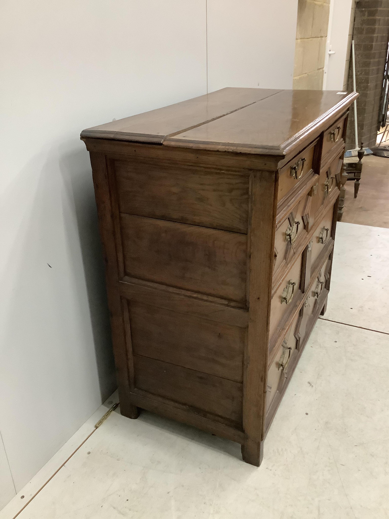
**Question:** What depth does the camera see pixel 249,213 at? In m, please.
**Answer:** approximately 1.88 m

**Question:** Distance from the oak chest of drawers at 218,249 to the wooden top of chest at 234,121? In m, please.
**Answer:** approximately 0.40 m

**Question:** distance camera the wooden top of chest
In m, please.
**Answer:** approximately 2.06 m

**Question:** What's the camera depth reading for the recessed side panel at 183,193? In m, please.
**Answer:** approximately 1.95 m

**Question:** How far from the camera would you say the oak chest of drawers is? In m, please.
**Answer:** approximately 1.96 m

**Question:** what is distance of pixel 39,333 to the camera
In m, please.
**Answer:** approximately 2.10 m

**Question:** what is distance of pixel 177,333 to the camera
In m, please.
**Answer:** approximately 2.16 m

